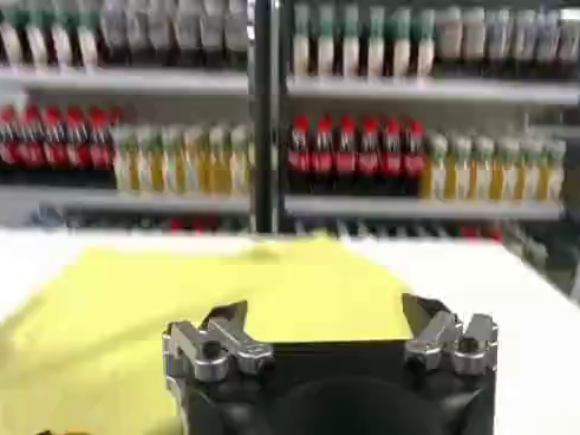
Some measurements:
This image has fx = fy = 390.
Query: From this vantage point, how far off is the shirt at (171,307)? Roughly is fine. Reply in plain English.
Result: That's 14 inches.
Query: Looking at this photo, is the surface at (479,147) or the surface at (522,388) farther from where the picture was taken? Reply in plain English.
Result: The surface at (479,147) is the farther one.
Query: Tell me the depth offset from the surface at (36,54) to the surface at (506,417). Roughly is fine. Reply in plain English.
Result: Close to -33 inches.
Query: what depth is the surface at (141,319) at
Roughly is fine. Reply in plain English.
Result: The surface at (141,319) sits about 14 inches away.
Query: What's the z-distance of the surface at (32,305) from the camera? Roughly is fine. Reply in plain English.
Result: Roughly 14 inches.
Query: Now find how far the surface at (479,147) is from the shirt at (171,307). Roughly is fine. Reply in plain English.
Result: I'd say 40 inches.
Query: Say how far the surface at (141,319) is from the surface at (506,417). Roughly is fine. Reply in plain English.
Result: approx 12 inches
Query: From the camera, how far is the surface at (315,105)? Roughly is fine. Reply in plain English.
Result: I'd estimate 46 inches.
